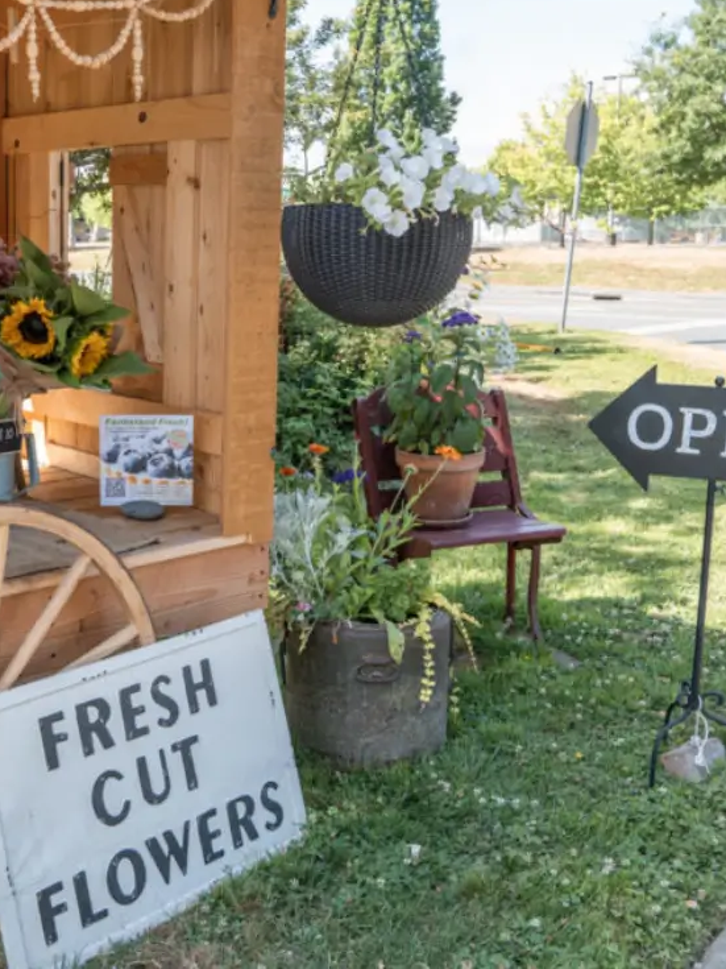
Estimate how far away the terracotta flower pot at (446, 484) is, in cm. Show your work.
Opposite edges: (395, 455), (486, 455)
Real span ≈ 33.2 cm
Span in pixels = 486 - 395 = 91 px
Focal length ≈ 1100 px
Distance = focal length × real span / span in pixels = 1100 × 33.2 / 91 = 401.3 cm
